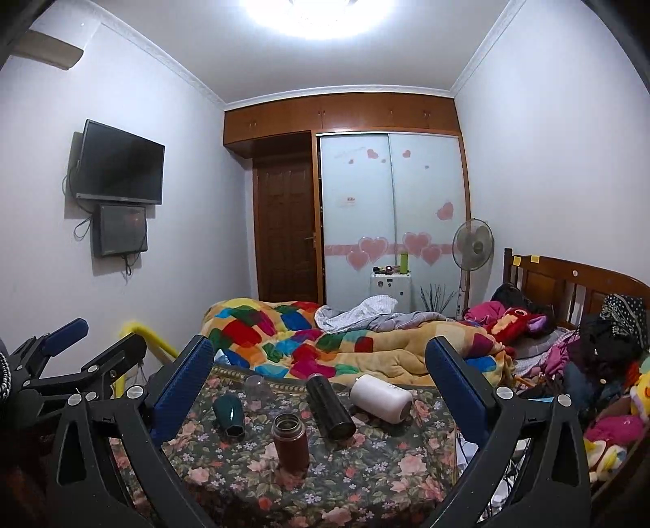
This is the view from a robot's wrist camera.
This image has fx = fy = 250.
Operator: Determine the additional camera distance of pixel column 281, row 278 over pixel column 357, row 375. Use metres.
Robot: 2.32
Operator: Distance of pixel column 330, row 276 relative to pixel column 178, row 80? Use metres.
Robot: 2.33
Operator: Where along the depth axis is pixel column 362, row 398, counting from the camera? Use metres.
Robot: 0.50
Operator: Is pixel column 181, row 305 at a shallower depth than pixel column 330, row 276? True or false?
Robot: True.
Operator: need distance pixel column 281, row 278 to pixel column 181, row 305
Use metres.
Robot: 1.51
Operator: Range to pixel column 178, row 80? Use metres.
Robot: 1.42
Operator: At what distance from the camera does pixel column 182, row 74 appear? Use metres.
Robot: 1.42
